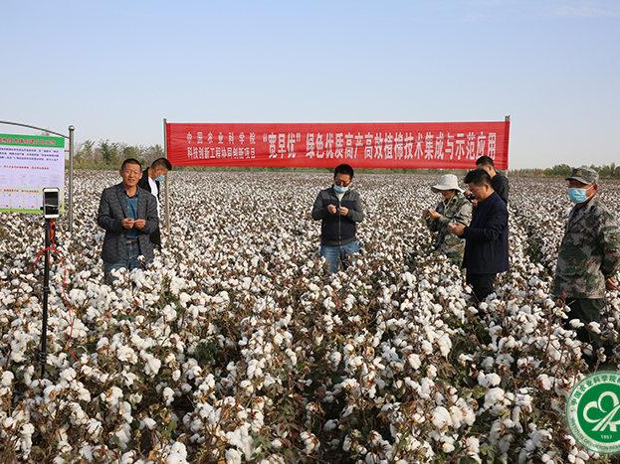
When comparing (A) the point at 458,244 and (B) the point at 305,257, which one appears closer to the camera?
(A) the point at 458,244

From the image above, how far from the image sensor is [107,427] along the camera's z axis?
3.05 m

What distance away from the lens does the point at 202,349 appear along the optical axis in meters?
3.76

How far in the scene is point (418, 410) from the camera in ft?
8.58

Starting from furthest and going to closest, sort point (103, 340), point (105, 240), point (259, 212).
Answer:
point (259, 212) → point (105, 240) → point (103, 340)

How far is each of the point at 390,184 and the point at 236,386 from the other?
29201mm

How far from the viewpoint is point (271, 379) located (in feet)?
9.82

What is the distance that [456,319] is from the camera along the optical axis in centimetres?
423

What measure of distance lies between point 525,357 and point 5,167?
7.52 m

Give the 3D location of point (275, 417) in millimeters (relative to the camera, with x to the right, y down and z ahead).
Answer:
(-224, 1200, 2998)

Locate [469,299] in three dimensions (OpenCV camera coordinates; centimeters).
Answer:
(168, 71, 490)

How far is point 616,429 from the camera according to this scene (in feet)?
8.74

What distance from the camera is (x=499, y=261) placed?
187 inches

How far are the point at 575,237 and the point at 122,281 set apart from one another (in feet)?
14.2

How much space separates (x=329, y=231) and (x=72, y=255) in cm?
385

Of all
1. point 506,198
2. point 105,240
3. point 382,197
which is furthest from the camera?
point 382,197

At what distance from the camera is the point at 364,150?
1020 centimetres

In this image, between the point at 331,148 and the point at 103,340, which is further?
the point at 331,148

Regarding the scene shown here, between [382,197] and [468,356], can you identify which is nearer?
[468,356]

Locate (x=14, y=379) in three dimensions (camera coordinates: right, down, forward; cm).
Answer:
(-220, 110, 346)

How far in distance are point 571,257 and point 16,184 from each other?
7560 millimetres

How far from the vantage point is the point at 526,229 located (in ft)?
43.8

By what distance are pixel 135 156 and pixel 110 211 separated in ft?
184
